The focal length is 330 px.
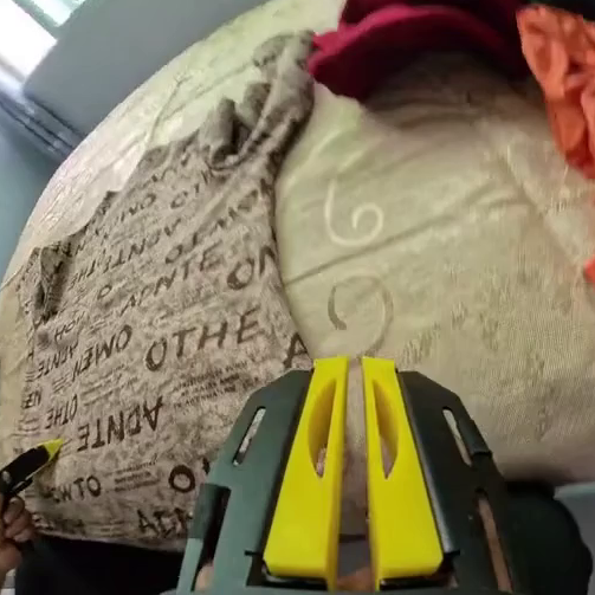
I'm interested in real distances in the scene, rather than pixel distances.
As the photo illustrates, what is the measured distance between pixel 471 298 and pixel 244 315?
244 millimetres

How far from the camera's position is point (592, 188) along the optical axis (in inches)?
10.15

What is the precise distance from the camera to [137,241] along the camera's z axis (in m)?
0.603

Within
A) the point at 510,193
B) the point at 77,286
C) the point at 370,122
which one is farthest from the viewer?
the point at 77,286

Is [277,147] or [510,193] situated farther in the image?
[277,147]

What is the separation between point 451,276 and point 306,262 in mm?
165

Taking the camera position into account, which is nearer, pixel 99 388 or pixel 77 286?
pixel 99 388

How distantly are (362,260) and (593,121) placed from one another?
0.959ft

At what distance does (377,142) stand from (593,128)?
264 millimetres

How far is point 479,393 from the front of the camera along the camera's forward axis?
22.5cm

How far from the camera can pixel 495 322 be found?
9.70 inches

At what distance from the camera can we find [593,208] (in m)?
0.248

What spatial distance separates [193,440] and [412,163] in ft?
1.335

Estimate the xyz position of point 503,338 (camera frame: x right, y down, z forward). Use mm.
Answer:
(169, 28, 236)

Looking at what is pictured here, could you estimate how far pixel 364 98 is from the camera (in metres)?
0.488

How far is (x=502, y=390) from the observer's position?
0.218 m

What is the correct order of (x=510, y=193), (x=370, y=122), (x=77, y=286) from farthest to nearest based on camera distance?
1. (x=77, y=286)
2. (x=370, y=122)
3. (x=510, y=193)

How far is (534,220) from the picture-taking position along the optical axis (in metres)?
0.273

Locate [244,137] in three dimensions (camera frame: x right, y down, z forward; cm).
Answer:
(-10.5, -29.8, 59.4)

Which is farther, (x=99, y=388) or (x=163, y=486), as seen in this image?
(x=99, y=388)

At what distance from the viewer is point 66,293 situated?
71.5 centimetres

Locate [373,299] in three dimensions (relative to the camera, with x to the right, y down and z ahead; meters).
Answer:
(0.074, 0.001, 0.319)

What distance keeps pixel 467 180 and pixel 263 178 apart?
0.947 ft
